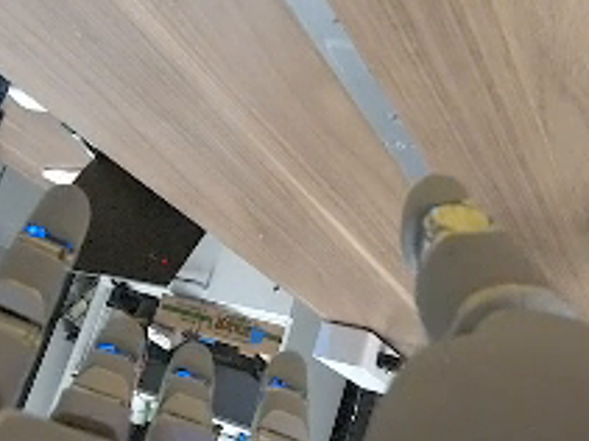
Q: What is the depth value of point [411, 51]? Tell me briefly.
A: From where the picture was taken, point [411, 51] is about 27.0 cm away.
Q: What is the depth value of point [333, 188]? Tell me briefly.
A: From where the picture was taken, point [333, 188] is about 41.4 cm away.
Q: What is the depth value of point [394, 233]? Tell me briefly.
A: From where the picture was taken, point [394, 233] is about 44.8 cm away.
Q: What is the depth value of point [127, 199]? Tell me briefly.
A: From where the picture was taken, point [127, 199] is about 79.8 cm away.
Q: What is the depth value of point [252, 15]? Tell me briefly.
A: From where the picture was taken, point [252, 15] is about 28.8 cm away.
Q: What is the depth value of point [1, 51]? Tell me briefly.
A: From where the picture was taken, point [1, 51] is about 40.0 cm away.
